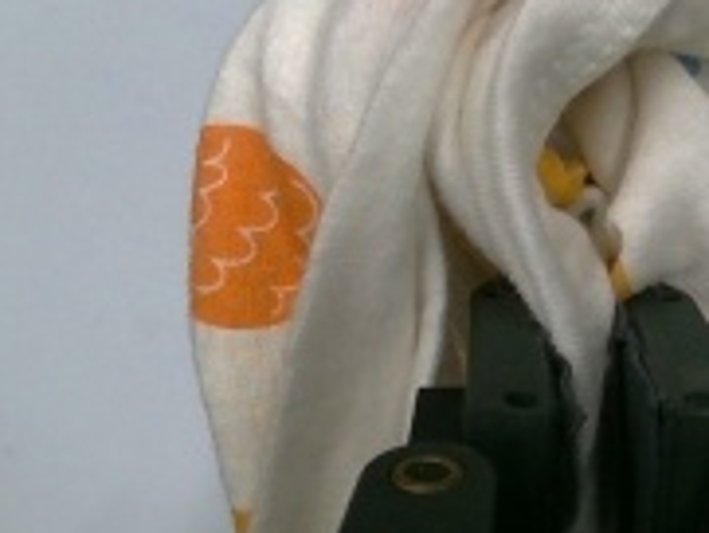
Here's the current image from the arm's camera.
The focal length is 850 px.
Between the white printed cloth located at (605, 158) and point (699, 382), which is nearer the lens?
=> That's point (699, 382).
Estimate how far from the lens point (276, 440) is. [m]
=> 0.115 m or so.
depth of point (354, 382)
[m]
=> 0.117 m.
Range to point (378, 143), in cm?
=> About 10.4 cm from the camera.
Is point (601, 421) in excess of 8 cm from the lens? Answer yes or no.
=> yes
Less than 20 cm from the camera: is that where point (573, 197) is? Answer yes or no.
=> yes
